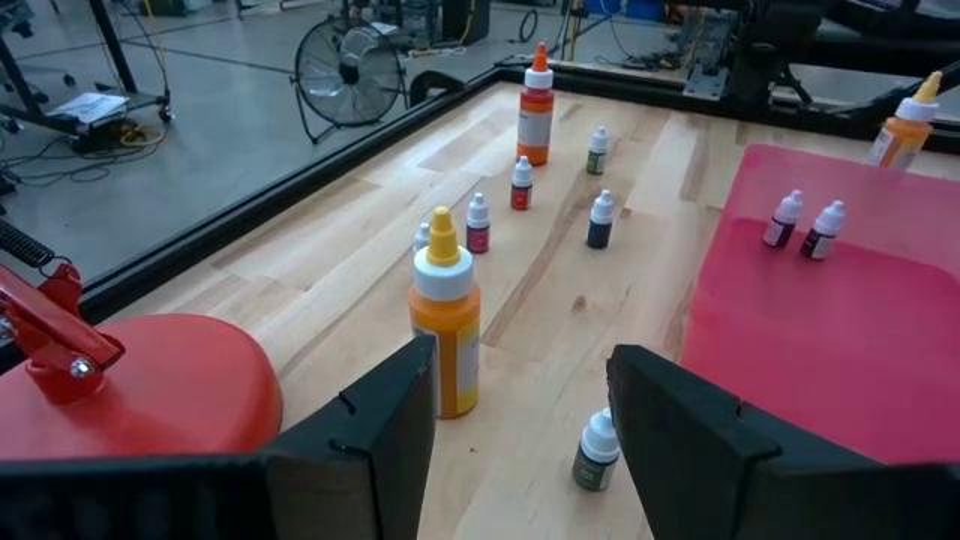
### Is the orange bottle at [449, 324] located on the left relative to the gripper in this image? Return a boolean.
true

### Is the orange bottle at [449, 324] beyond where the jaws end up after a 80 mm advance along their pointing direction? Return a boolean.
true

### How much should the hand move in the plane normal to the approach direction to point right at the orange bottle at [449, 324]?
left 27 mm; down 45 mm

